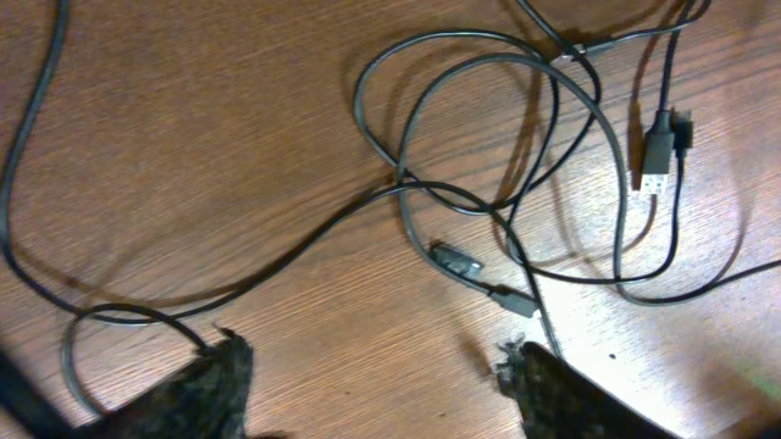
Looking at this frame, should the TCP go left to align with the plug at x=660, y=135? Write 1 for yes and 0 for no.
0
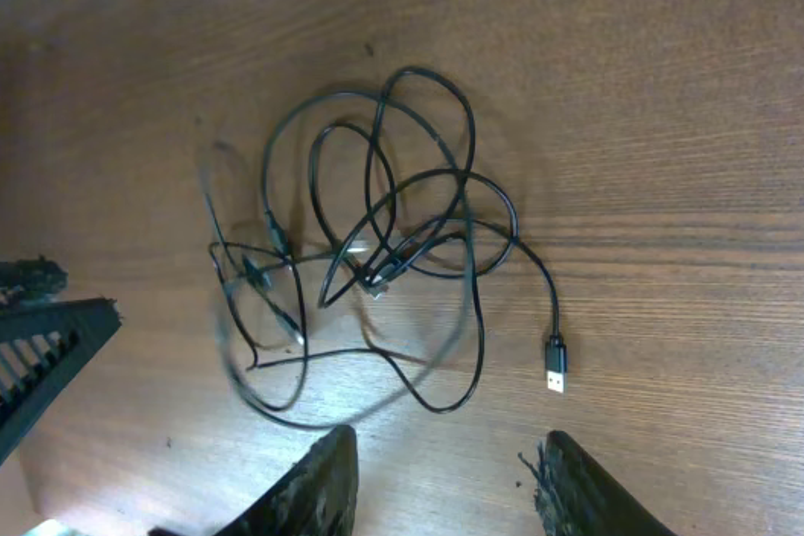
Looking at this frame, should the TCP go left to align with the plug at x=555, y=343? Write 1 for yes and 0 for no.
0
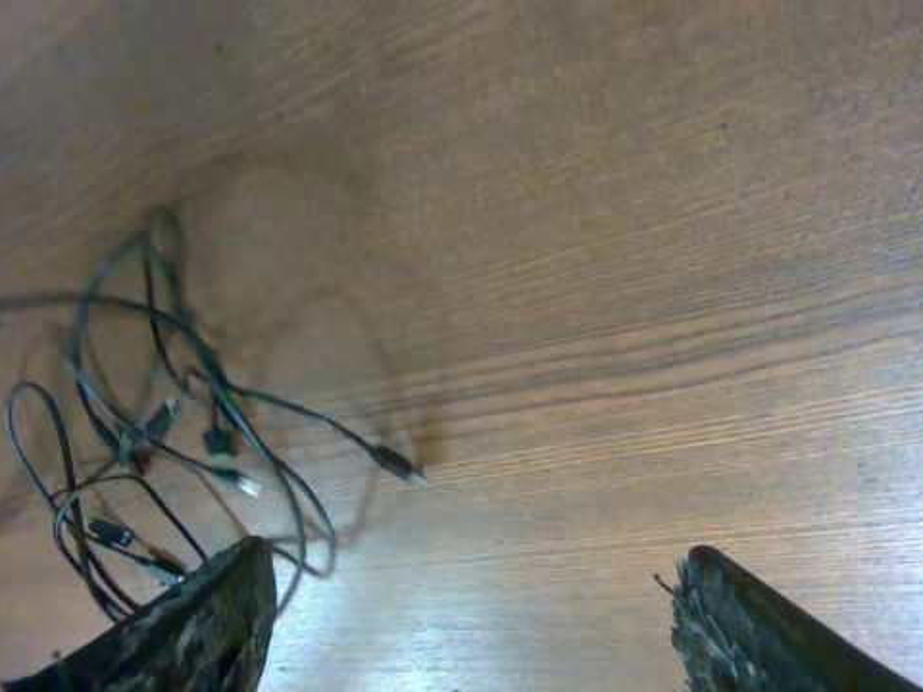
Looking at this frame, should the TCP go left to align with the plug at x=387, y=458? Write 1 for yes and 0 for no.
1
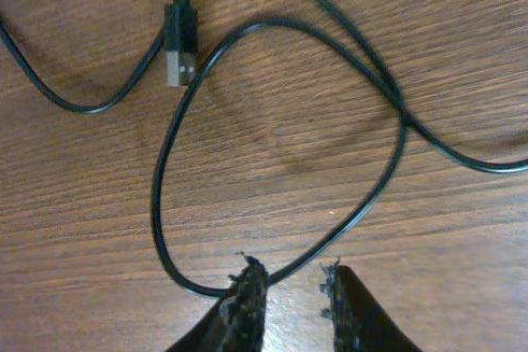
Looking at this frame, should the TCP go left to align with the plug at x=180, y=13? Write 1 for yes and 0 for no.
1
